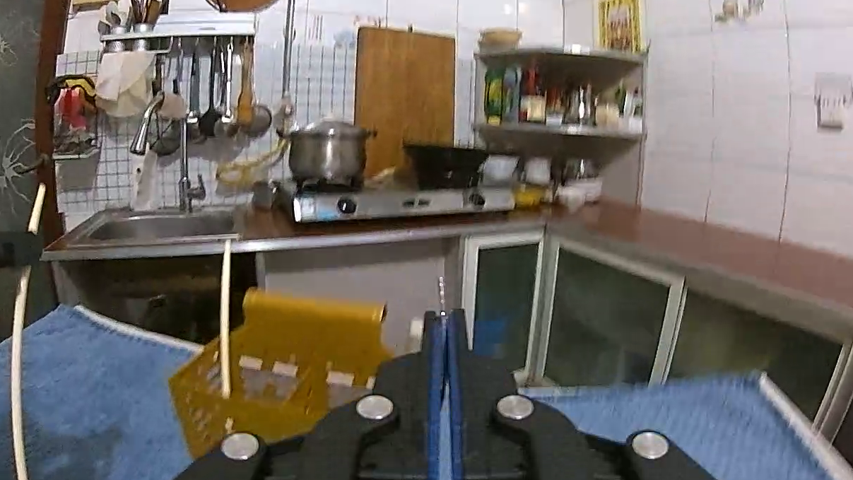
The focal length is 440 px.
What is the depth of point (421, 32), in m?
1.70
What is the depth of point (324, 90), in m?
1.58
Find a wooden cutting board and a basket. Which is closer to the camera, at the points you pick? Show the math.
Wooden cutting board: pixel (406, 71), depth ≈ 169.9 cm
Basket: pixel (304, 358), depth ≈ 29.2 cm
Comparison: 29.2 < 169.9
Closer: basket
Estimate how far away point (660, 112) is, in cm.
159.3
